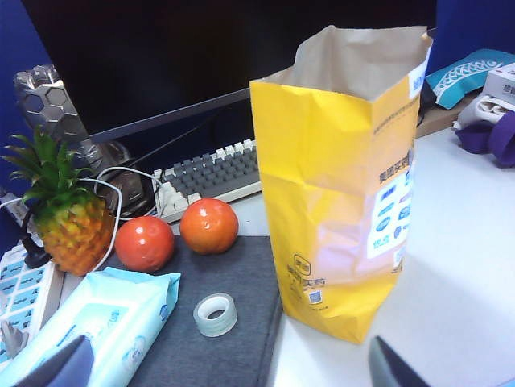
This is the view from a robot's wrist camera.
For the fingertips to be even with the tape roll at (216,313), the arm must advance 23.6 cm.
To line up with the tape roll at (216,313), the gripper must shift left.
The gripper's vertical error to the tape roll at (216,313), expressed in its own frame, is 24.3 cm down.
